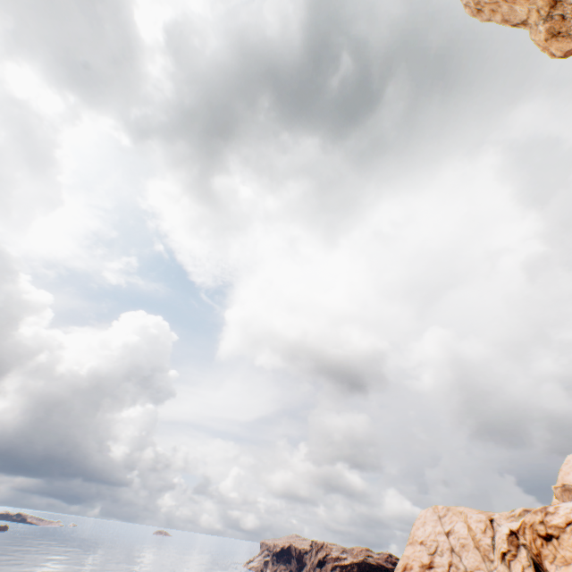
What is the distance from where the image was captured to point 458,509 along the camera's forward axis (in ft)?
247

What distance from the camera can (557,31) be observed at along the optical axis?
14094 mm

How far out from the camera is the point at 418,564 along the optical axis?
71.1 m

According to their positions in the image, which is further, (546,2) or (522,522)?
(522,522)

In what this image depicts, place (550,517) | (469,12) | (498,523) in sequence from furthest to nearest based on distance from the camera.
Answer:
(498,523)
(550,517)
(469,12)

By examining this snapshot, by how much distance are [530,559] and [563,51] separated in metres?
72.1

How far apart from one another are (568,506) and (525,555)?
12.7m

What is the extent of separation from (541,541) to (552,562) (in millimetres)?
2812

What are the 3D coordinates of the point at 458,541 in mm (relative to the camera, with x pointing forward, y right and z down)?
(69438, 41771, 61951)

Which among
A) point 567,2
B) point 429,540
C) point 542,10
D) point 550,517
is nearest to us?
point 567,2

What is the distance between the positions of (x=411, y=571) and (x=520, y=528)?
3739 cm

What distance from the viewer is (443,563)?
68312 millimetres

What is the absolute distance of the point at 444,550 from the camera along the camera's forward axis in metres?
70.1

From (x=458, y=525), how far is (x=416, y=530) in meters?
11.5

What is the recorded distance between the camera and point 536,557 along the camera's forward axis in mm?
45906

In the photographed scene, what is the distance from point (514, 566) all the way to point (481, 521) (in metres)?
20.3

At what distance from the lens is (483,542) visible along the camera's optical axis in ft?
210

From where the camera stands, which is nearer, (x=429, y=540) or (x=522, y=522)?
(x=522, y=522)

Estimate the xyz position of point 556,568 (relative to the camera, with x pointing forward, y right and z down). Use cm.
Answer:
(4231, 4000, 4185)

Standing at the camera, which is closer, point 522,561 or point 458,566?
point 522,561

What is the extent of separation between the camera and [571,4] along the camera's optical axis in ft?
41.5

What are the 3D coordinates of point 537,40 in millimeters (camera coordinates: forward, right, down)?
(15484, 13621, -13283)

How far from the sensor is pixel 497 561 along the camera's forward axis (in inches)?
2074
